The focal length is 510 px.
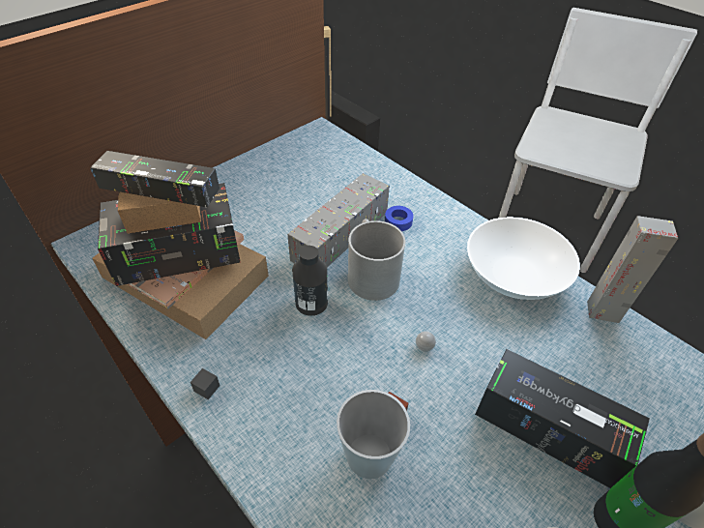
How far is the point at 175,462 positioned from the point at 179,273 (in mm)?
1007

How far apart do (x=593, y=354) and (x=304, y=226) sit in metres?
0.510

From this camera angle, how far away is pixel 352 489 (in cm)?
64.5

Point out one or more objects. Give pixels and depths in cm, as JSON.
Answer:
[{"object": "mug", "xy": [375, 272], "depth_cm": 80.6}, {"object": "bottle", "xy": [310, 281], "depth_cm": 77.1}, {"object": "box", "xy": [564, 419], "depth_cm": 63.7}, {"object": "bowl", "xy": [522, 258], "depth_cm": 92.8}]

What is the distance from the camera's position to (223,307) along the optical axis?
0.802m

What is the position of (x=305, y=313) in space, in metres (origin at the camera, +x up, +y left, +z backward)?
(-0.082, 0.078, -0.831)

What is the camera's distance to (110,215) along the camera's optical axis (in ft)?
2.528

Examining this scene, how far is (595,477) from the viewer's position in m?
0.657

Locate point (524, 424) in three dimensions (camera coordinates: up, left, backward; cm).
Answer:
(-21.1, -22.7, -66.9)

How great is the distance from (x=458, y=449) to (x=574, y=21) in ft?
5.894

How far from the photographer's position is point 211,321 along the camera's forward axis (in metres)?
0.787

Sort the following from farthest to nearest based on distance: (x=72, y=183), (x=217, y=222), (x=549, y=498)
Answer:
(x=72, y=183), (x=217, y=222), (x=549, y=498)

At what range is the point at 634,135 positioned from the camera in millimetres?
2027

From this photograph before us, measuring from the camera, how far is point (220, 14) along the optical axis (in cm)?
92.0

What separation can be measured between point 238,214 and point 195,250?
9.33 inches

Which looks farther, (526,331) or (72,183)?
(72,183)

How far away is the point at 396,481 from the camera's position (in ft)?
2.146

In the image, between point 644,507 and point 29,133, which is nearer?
point 644,507
